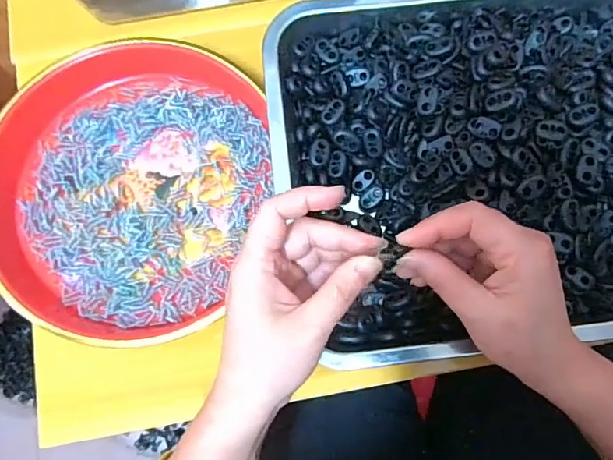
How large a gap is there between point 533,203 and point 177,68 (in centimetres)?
29.4

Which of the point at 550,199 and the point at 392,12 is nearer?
the point at 550,199

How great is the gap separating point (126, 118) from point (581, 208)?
0.34 m

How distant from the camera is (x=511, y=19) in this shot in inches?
14.12

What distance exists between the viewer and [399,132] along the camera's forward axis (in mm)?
342

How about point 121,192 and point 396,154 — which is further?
point 121,192

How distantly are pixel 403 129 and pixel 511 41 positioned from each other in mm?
100

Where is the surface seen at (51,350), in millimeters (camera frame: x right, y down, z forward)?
(-182, 89, 370)

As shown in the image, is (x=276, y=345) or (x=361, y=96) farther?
(x=361, y=96)

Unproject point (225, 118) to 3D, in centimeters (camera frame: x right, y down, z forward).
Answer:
(-5.9, -8.4, 39.0)

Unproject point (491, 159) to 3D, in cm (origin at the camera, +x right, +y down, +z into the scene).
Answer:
(12.6, -4.8, 31.7)

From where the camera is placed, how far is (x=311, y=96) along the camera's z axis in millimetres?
368

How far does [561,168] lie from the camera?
0.993ft

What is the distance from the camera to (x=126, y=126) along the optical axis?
40.0cm

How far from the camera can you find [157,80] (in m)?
0.41

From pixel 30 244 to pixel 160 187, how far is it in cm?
10.0

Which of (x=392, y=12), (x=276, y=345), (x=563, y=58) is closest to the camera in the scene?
(x=276, y=345)

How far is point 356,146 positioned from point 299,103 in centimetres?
5.3

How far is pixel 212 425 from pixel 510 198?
0.757ft

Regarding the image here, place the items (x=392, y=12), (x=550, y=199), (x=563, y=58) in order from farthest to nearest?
(x=392, y=12), (x=563, y=58), (x=550, y=199)

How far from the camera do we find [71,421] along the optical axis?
37.0cm

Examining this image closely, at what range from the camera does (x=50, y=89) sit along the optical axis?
40.5 cm

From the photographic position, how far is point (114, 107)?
40.5 centimetres
